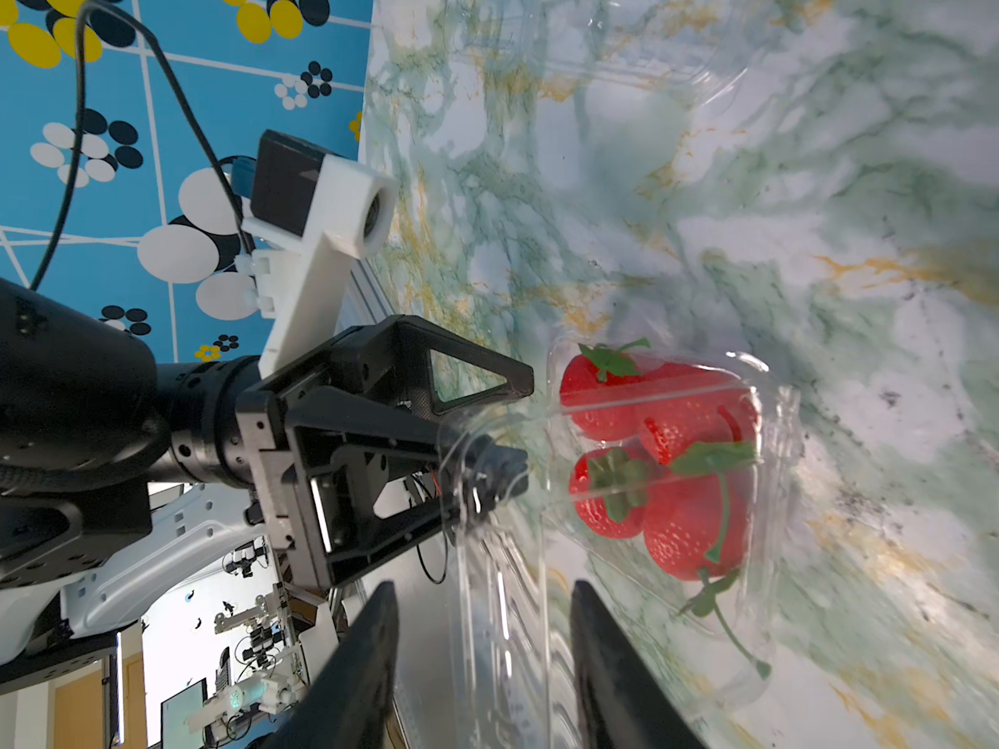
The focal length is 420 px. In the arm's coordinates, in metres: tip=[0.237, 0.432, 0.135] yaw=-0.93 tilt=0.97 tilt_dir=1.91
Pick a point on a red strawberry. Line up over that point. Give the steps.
Red strawberry: pixel (683, 513)
Where the gripper would land: (686, 487)
Gap right in the image ≈ 0.000 m
Gap up in the image ≈ -0.009 m
Image right, in the arm's axes = (cos(yaw), sin(yaw)) = (cos(-0.93), sin(-0.93)) = (0.598, -0.802)
Image up, in the arm's axes = (-sin(yaw), cos(yaw)) = (0.802, 0.598)
Move = gap right · image right + gap up · image up = 0.000 · (0.598, -0.802) + (-0.009) · (0.802, 0.598) = (-0.007, -0.005) m
Target = tip + move = (0.237, 0.432) + (-0.007, -0.005) = (0.230, 0.427) m
Length of the move = √((-0.007)² + (-0.005)²) = 0.009 m
Lined up before the move (within 0.02 m)? 0.009 < 0.02, so yes
